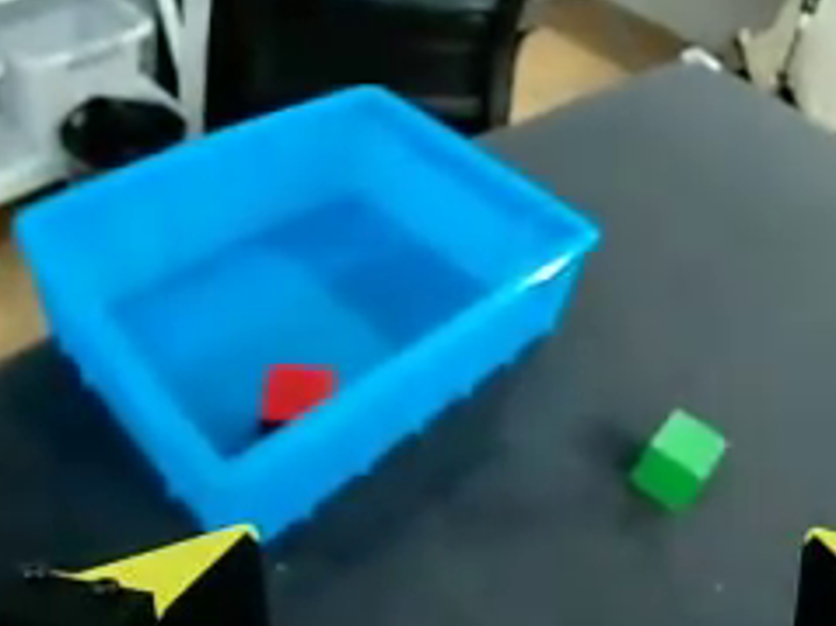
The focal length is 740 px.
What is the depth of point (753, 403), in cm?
40.7
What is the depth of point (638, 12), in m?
3.306
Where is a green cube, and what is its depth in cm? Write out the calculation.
Pixel: (683, 452)
Endpoints: (656, 497), (704, 425)
Span in pixels = √((704 − 656)² + (497 − 425)²) = 87 px
Real span ≈ 4.1 cm
Depth = focal length × real span ÷ span in pixels = 740 × 4.1 ÷ 87 = 34.9 cm
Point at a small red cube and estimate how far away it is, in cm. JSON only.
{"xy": [285, 389], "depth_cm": 28.9}
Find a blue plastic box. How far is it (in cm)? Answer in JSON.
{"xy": [334, 232], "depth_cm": 41.6}
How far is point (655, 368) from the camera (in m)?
0.410
